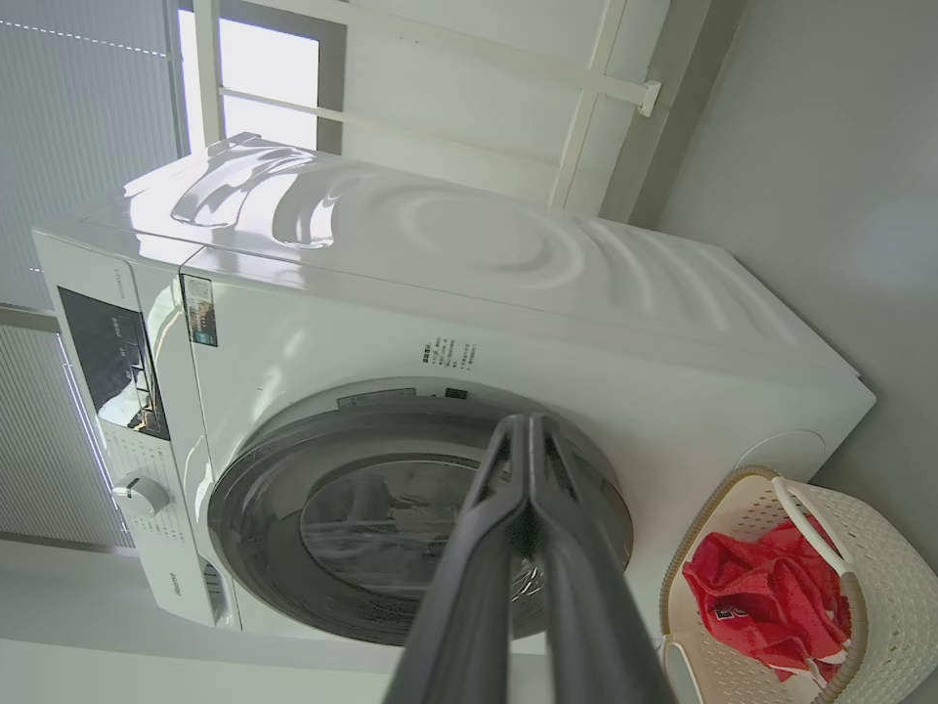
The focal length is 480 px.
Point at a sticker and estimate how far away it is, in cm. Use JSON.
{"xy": [197, 286], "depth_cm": 41.9}
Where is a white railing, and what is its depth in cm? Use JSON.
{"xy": [588, 79], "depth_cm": 118.2}
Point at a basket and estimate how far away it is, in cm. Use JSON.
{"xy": [901, 604], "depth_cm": 39.1}
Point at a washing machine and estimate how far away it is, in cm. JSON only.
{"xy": [323, 306], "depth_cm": 43.3}
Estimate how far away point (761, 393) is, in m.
0.52
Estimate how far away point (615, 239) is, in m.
0.78
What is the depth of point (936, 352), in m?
0.49
